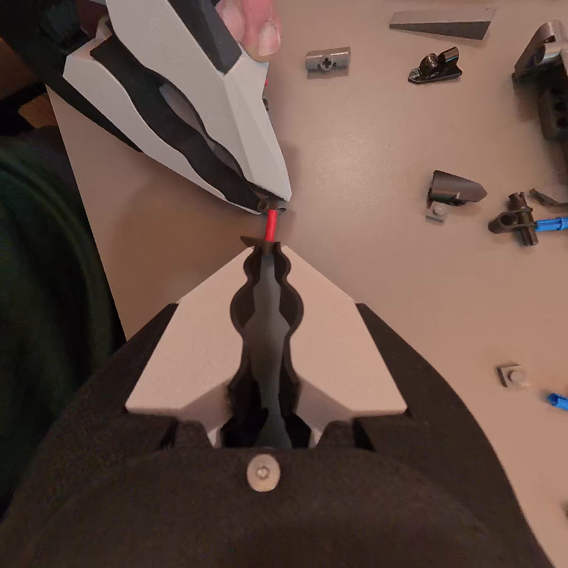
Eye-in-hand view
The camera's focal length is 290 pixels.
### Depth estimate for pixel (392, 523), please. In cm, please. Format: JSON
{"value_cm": 4.6}

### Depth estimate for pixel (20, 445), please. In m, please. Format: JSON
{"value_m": 0.144}

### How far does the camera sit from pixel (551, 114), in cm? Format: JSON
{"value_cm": 13.0}

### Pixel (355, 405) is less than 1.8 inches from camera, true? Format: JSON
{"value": false}

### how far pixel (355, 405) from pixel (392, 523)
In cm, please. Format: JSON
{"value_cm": 2.2}

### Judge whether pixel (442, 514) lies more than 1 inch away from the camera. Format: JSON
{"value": true}

